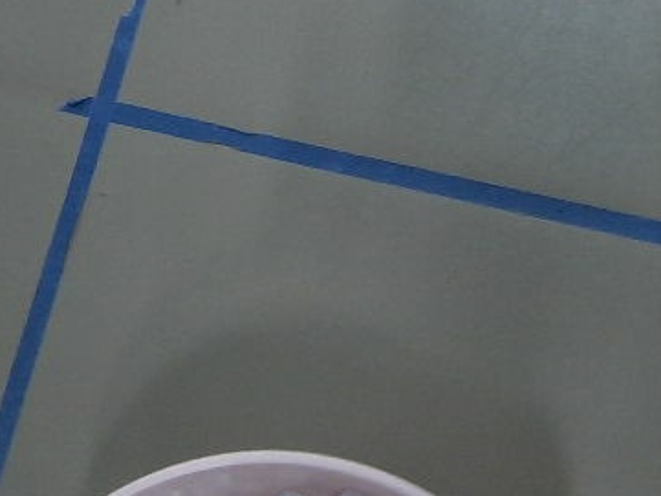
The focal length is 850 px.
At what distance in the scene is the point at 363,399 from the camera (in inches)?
14.22

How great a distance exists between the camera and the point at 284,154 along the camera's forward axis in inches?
14.93

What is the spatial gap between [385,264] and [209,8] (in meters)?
0.15

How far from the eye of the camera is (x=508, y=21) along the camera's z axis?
1.219 ft

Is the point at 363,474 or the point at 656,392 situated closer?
the point at 363,474

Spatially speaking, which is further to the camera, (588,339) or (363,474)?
(588,339)

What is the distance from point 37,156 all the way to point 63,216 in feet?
0.10

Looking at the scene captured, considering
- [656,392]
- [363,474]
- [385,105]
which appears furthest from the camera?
[385,105]

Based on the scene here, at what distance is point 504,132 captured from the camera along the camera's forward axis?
0.37m

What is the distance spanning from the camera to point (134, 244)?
0.38 metres

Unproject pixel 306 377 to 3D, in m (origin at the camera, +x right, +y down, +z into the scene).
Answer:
(-0.010, 0.055, 0.366)

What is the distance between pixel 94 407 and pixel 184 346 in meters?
0.05

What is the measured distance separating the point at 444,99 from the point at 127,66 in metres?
0.15

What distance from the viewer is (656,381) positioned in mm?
345

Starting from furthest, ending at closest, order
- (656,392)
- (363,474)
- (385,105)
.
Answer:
1. (385,105)
2. (656,392)
3. (363,474)

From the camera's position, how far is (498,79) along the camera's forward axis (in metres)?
0.37

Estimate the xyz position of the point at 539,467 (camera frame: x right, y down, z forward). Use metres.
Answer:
(0.085, 0.090, 0.348)

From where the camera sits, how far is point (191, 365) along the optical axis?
37.4cm

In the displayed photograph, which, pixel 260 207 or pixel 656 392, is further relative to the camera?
pixel 260 207

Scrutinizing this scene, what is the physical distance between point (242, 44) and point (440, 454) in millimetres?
202

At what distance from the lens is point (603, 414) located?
347 mm

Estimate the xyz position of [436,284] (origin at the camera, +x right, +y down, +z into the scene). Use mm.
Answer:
(46, 16, 363)

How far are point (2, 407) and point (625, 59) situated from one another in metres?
0.31
